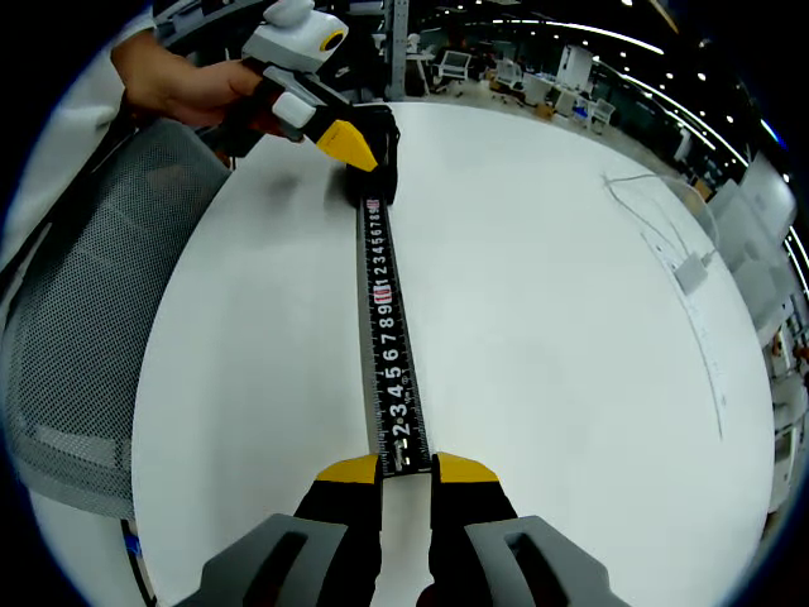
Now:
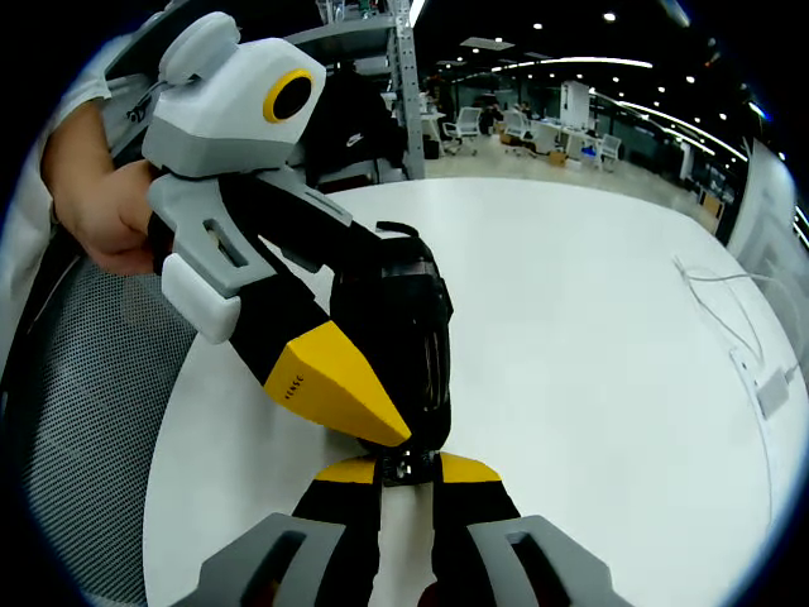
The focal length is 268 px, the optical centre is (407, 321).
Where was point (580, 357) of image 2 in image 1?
[485, 187]
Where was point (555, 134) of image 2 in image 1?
[547, 89]
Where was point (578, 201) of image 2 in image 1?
[525, 127]
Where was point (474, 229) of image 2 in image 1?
[429, 129]
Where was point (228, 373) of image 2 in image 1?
[253, 193]
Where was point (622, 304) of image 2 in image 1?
[531, 176]
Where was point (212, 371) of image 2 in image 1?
[240, 195]
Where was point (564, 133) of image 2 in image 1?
[556, 90]
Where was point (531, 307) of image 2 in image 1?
[456, 164]
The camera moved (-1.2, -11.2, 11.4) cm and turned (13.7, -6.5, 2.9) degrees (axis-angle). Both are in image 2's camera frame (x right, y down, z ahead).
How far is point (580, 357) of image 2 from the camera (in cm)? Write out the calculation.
Same point in image 1: (485, 187)
Lens distortion: too large to triangulate
Depth by eye ≈ 15.8 cm
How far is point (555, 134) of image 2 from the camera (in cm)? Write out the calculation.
Same point in image 1: (547, 89)
Lens distortion: too large to triangulate
Depth by eye ≈ 259.2 cm
